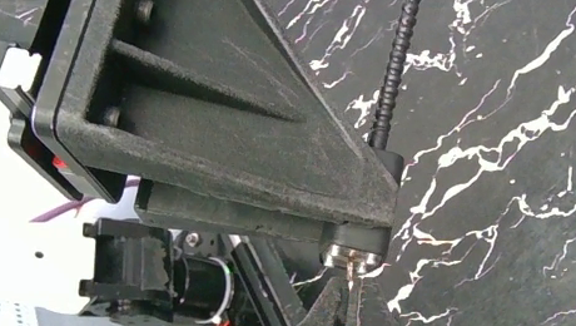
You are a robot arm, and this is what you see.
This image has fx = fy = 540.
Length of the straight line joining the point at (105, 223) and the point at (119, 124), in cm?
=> around 33.8 cm
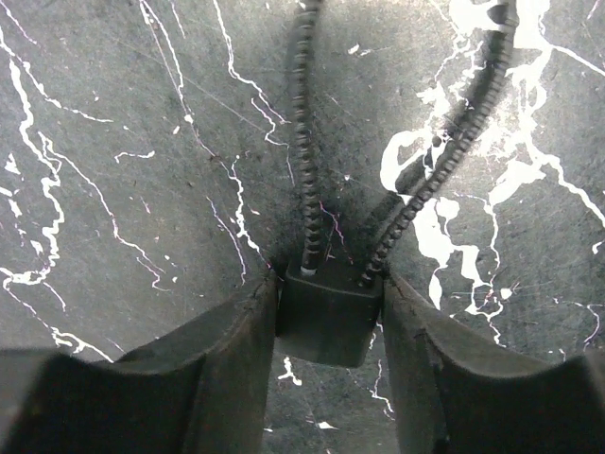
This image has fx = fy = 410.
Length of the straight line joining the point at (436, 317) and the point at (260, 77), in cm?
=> around 8.4 cm
